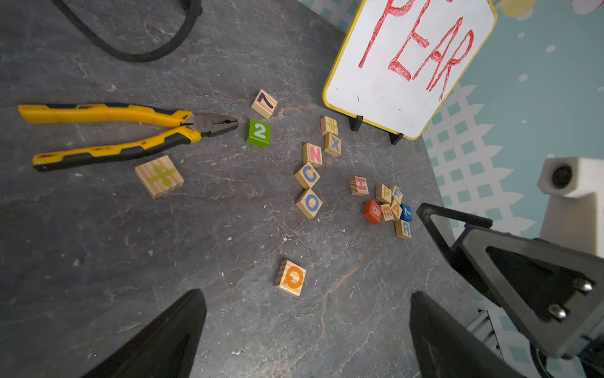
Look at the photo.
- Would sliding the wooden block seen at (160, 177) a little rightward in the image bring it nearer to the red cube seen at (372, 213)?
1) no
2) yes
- 2
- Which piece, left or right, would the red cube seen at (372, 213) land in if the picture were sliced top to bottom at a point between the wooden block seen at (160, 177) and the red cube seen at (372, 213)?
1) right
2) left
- 1
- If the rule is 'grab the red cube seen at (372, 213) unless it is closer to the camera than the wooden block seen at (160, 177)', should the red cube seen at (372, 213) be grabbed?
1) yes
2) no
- 1
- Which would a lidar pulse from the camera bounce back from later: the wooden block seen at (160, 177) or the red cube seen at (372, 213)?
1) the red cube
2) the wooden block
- 1
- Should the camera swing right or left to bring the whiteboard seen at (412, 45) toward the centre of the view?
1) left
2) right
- 2
